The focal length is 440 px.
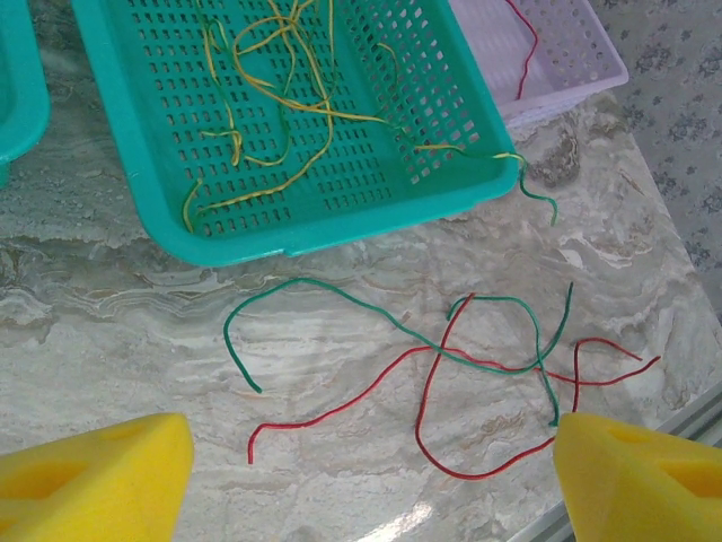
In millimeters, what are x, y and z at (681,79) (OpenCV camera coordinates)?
(448, -272, 621)

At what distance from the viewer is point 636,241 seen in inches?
21.70

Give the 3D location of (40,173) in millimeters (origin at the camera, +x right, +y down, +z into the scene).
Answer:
(-214, -64, 286)

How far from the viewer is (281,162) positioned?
0.361 meters

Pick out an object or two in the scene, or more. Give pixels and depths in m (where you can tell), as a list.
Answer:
- red wire (536,38)
- purple basket (564,57): 0.533 m

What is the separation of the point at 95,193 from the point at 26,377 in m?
0.123

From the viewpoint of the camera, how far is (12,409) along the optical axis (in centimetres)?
24.7

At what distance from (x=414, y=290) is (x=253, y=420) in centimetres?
16.9

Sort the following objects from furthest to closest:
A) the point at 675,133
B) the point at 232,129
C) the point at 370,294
1. the point at 675,133
2. the point at 370,294
3. the point at 232,129

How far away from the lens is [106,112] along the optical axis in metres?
0.211

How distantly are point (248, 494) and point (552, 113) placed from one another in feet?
1.641

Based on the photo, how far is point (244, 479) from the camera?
287mm

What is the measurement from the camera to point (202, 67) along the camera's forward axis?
35.5 centimetres

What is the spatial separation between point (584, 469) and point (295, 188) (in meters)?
0.313

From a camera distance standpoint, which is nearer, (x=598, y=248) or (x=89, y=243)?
(x=89, y=243)

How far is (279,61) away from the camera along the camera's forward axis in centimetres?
38.7

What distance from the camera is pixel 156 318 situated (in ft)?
0.958

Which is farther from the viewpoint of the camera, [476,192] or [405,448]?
[405,448]
